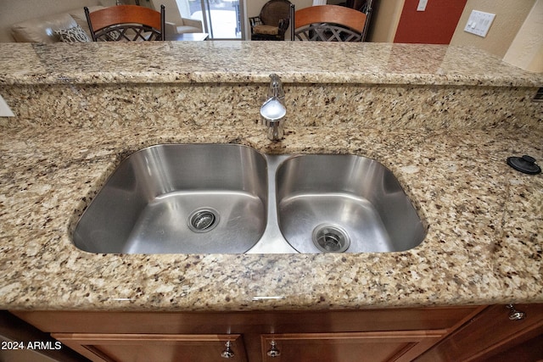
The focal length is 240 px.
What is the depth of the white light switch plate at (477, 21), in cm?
180.1
